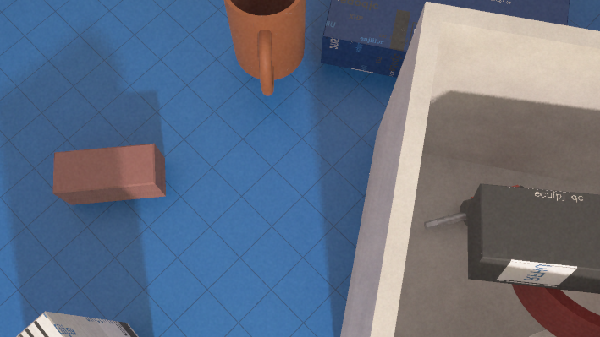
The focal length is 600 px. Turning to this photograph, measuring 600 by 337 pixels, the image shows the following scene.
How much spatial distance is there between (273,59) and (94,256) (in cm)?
23.0

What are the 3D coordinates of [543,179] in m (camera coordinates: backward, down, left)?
(-0.532, 0.009, -0.212)

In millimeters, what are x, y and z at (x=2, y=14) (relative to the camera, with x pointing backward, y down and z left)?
(-581, -152, 292)

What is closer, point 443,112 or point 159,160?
point 443,112

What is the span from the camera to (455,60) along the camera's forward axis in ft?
1.22

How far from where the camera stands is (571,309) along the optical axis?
1.135 feet

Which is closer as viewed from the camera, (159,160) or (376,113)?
(159,160)

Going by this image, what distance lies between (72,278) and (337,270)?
225 millimetres

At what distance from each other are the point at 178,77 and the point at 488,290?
333 mm

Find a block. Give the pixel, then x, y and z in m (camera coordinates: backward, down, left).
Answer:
(109, 174), at (-0.489, 0.005, 0.156)

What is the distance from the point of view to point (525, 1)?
525 millimetres

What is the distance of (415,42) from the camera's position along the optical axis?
0.34 metres

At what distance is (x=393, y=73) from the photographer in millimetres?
555

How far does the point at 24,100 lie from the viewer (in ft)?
1.82

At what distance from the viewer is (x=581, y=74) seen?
1.171 ft

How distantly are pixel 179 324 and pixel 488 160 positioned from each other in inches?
11.65

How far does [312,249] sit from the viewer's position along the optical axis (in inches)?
20.36
